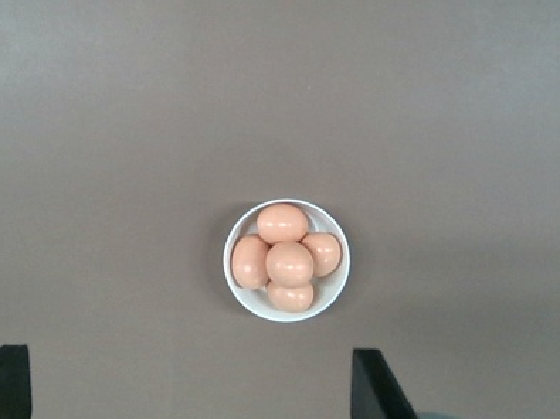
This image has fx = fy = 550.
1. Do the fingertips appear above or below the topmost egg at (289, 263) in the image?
Below
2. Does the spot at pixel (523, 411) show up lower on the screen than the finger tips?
Yes
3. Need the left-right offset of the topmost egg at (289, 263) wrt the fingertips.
Right by 6.5 cm
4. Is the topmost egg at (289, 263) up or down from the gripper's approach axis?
Down
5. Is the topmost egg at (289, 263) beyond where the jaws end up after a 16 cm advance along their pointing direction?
Yes
